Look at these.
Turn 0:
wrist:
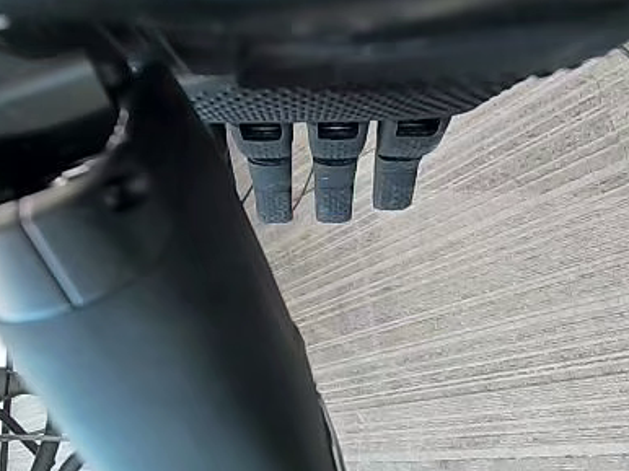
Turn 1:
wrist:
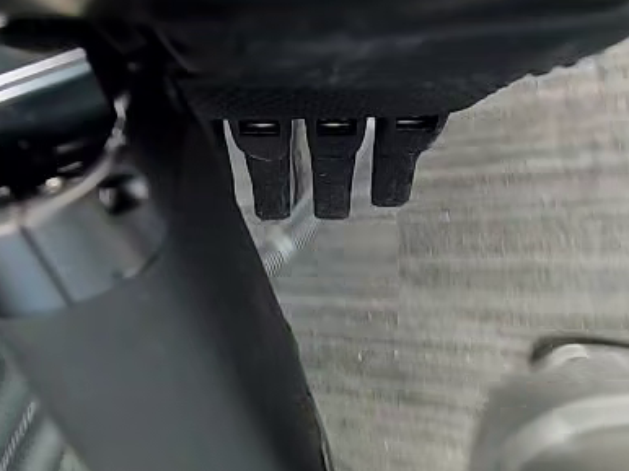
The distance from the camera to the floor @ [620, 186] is 576 mm.
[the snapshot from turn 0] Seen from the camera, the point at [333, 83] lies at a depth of 71 mm.
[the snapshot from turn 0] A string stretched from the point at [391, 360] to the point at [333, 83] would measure 888 mm.
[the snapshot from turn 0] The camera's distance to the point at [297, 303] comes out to 1168 mm.
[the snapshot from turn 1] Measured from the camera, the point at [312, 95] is 83 mm away.
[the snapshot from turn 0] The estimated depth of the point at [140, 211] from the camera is 51 mm.
